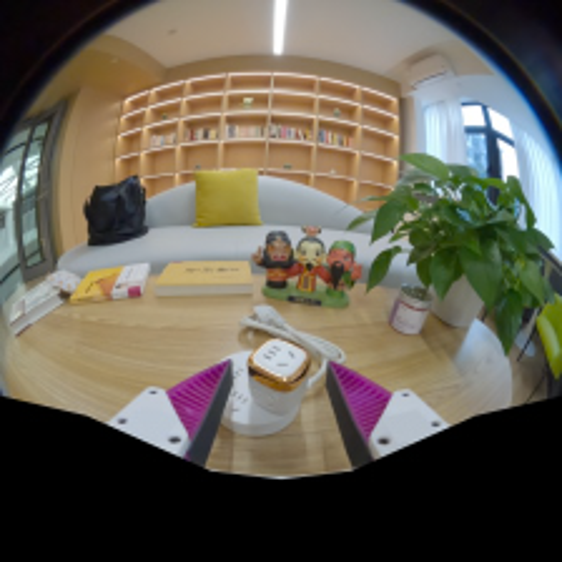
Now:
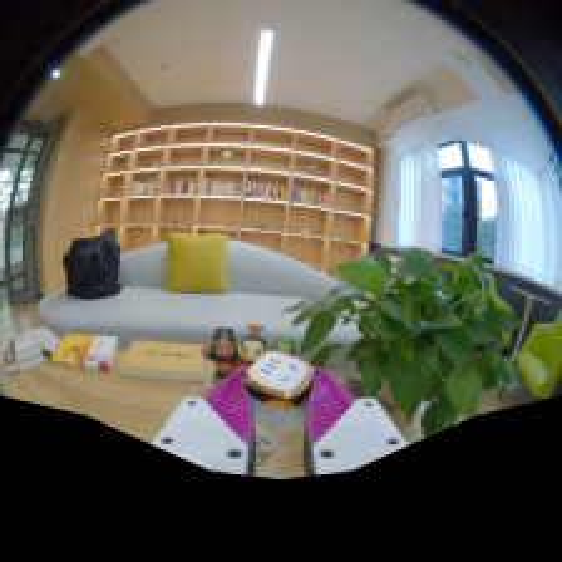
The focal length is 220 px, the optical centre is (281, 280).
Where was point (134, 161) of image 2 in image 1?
[149, 117]
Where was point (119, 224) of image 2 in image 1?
[139, 176]
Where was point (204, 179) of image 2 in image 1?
[226, 125]
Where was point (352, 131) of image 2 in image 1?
[375, 80]
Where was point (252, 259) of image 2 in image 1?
[284, 192]
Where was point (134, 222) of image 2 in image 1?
[154, 173]
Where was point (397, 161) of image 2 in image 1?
[422, 112]
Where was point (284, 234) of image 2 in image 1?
[312, 174]
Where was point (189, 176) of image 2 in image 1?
[210, 124]
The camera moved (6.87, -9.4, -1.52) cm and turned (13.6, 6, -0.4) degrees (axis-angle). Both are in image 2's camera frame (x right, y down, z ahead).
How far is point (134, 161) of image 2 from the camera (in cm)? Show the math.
Match in image 1: (149, 117)
Lens distortion: too large to triangulate
Depth by eye ~ 208.6 cm
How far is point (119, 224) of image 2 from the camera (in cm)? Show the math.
Match in image 1: (139, 176)
Lens distortion: too large to triangulate
Depth by eye ~ 230.0 cm
